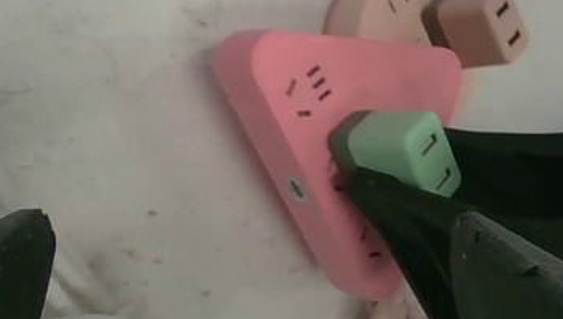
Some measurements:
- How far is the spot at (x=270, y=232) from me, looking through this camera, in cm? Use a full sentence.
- Along the camera's viewing axis, the spot at (x=270, y=232) is 36.6 centimetres out.
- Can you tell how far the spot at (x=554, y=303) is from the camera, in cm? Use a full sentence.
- Seen from the camera, the spot at (x=554, y=303) lies at a depth of 9.5 centimetres.
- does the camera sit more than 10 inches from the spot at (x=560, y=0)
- Yes
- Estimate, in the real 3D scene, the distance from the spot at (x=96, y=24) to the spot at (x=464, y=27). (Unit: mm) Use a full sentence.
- In the real scene, the spot at (x=96, y=24) and the spot at (x=464, y=27) are separated by 194 millimetres, point to point.
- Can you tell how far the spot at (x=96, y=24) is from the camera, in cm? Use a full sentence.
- From where the picture was taken, the spot at (x=96, y=24) is about 30.7 centimetres away.
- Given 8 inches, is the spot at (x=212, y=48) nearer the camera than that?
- No
